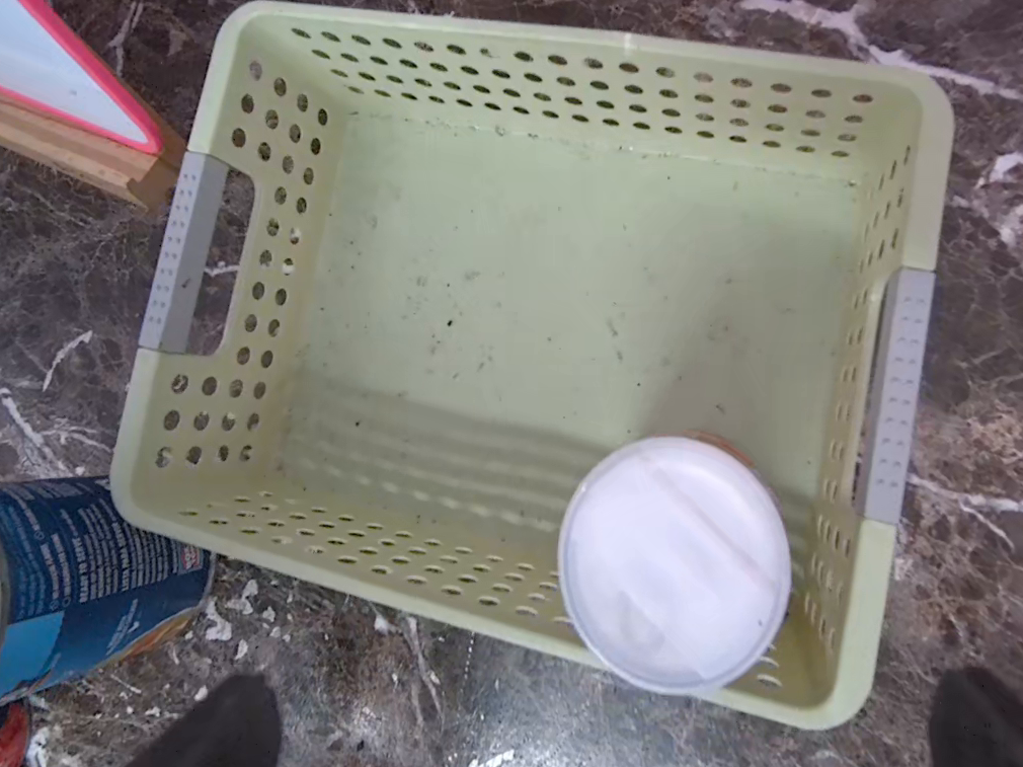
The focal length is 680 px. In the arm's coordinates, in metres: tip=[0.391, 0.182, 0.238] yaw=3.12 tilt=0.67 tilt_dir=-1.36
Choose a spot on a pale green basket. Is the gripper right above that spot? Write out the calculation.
Pale green basket: pixel (579, 63)
Where the gripper would land: (662, 588)
Gap right in the image ≈ -0.036 m
Gap up in the image ≈ 0.178 m
Image right, in the arm's axes = (cos(yaw), sin(yaw)) = (cos(3.12), sin(3.12)) = (-1.000, 0.022)
Image up, in the arm's axes = (-sin(yaw), cos(yaw)) = (-0.022, -1.000)
Move = gap right × image right + gap up × image up = -0.036 × (-1.000, 0.022) + 0.178 × (-0.022, -1.000) = (0.032, -0.179) m
Target = tip + move = (0.391, 0.182) + (0.032, -0.179) = (0.423, 0.003) m
Length of the move = √(0.032² + (-0.179)²) = 0.182 m
Lined up (within 0.02 m)? 0.182 ≥ 0.02, so no
